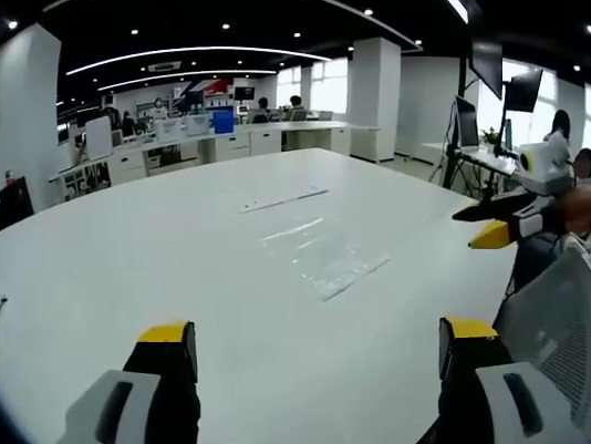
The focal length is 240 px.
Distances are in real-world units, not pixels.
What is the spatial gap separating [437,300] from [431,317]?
0.136 ft

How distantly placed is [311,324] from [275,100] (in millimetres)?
6827

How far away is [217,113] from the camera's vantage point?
2285 mm

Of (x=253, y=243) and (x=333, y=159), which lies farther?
(x=333, y=159)

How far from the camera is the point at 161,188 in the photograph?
777 mm

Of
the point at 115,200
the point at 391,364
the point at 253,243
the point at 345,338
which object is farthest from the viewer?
the point at 115,200

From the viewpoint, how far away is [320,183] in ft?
2.625

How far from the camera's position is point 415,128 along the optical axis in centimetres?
439.7

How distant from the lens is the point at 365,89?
12.815 ft

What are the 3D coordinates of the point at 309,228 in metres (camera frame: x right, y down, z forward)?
(0.031, 0.015, 0.523)

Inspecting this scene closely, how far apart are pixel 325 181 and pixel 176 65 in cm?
630.4

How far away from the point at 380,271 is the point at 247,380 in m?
0.280

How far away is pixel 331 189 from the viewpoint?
2.455ft

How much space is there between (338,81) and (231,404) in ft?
20.287

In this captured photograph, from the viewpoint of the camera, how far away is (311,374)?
8.81 inches

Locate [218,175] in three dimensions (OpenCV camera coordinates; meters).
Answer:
(-0.312, -0.184, 0.897)

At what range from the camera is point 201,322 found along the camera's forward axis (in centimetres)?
28.6

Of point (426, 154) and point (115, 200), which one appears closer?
point (115, 200)

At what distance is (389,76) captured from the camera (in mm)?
3658

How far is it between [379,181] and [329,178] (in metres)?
0.196

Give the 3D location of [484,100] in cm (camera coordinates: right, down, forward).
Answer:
(355.2, -232.3, 291.0)

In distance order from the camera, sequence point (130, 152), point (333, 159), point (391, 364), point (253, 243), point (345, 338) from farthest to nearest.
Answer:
point (130, 152)
point (333, 159)
point (253, 243)
point (345, 338)
point (391, 364)
